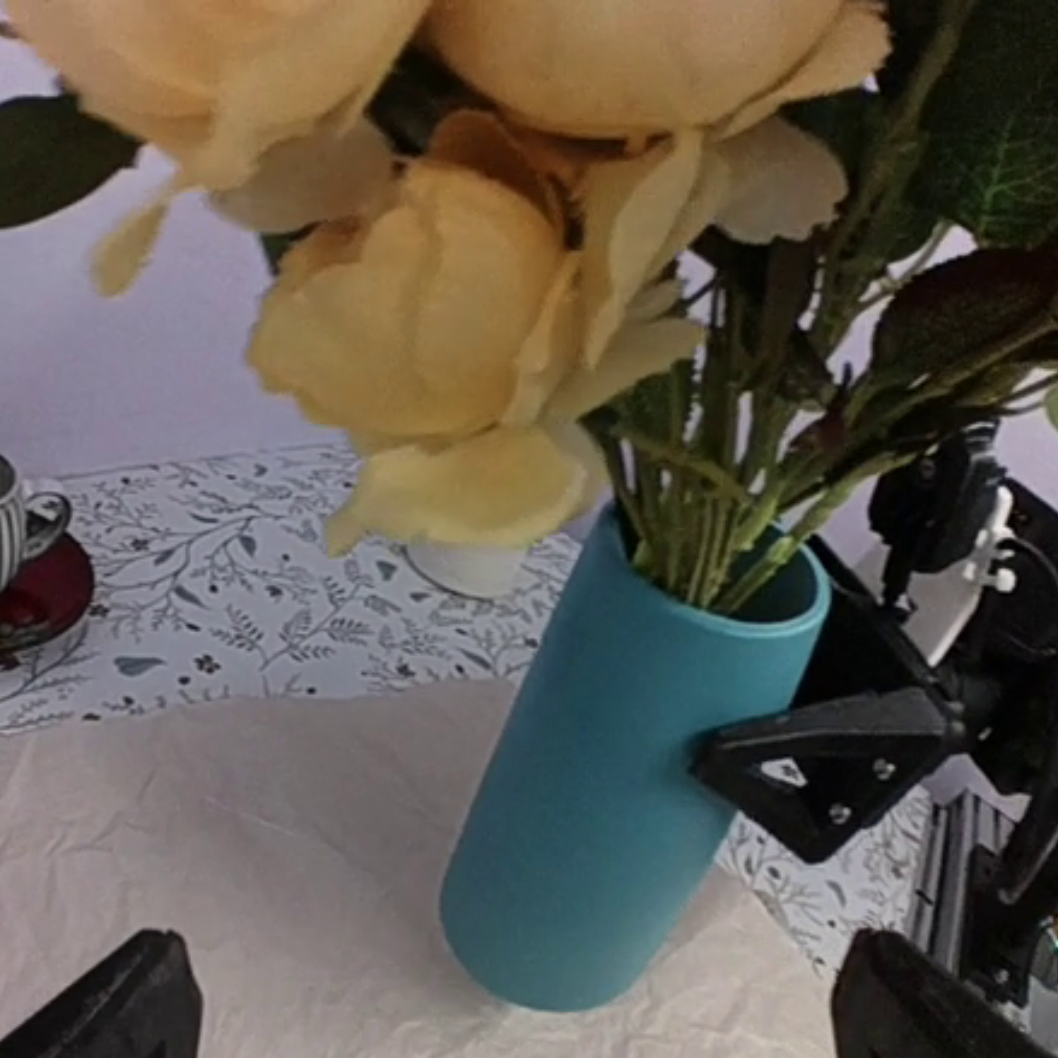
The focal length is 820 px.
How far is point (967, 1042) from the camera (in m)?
0.063
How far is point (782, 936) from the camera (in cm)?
43.8
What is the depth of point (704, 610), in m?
0.205
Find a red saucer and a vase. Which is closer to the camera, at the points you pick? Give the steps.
Red saucer: pixel (42, 601), depth ≈ 44.3 cm
Vase: pixel (630, 772), depth ≈ 23.0 cm
Compare the depths: 23.0 < 44.3
Closer to the camera: vase
